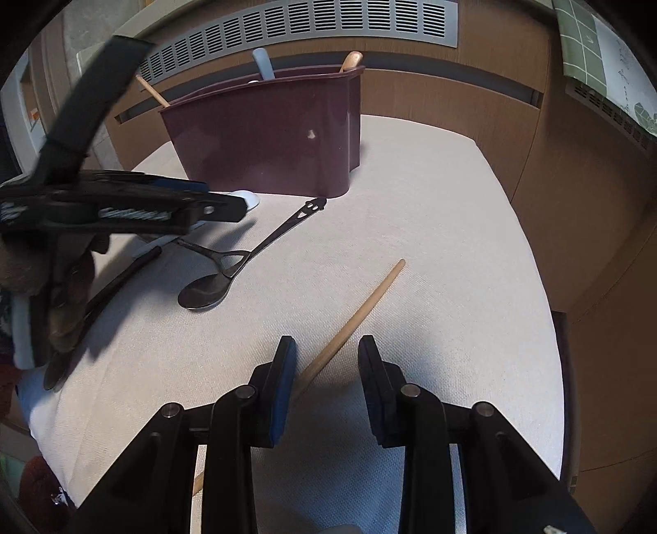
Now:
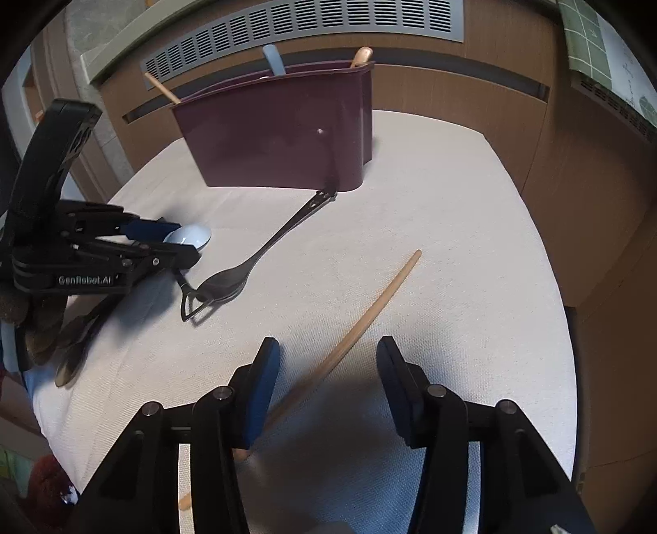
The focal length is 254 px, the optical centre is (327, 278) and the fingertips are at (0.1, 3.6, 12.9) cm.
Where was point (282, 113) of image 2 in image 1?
[269, 119]
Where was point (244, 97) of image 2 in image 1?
[233, 101]
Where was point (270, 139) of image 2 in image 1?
[258, 144]
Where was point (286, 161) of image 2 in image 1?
[273, 167]
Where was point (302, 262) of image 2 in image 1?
[286, 272]
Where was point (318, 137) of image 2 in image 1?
[307, 143]
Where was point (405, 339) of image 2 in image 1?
[387, 344]
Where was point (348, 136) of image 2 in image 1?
[334, 142]
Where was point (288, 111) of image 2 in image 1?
[275, 116]
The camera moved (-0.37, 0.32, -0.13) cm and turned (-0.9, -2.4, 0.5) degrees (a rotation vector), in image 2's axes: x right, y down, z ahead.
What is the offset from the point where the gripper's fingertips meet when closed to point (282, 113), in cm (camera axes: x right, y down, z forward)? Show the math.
Match in image 1: (269, 119)
Lens distortion: too large to triangulate
Depth by eye ≈ 15.8 cm
Right of the camera ≈ -3.3 cm
Down from the camera ≈ -12.3 cm
From the fingertips = (right, down, depth) − fingertips = (-3.3, -12.3, 15.8) − (0.1, 3.6, 12.9) = (-3.4, -15.9, 2.9) cm
Is that point where the fingertips would close? no
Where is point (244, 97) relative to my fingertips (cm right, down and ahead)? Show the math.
Match in image 1: (233, 101)
Lens distortion: too large to triangulate
Depth by eye ≈ 15.0 cm
Right of the camera ≈ -6.3 cm
Down from the camera ≈ -13.9 cm
From the fingertips = (right, down, depth) − fingertips = (-6.3, -13.9, 15.0) − (0.1, 3.6, 12.9) = (-6.4, -17.5, 2.1) cm
Is that point where the fingertips would close? no
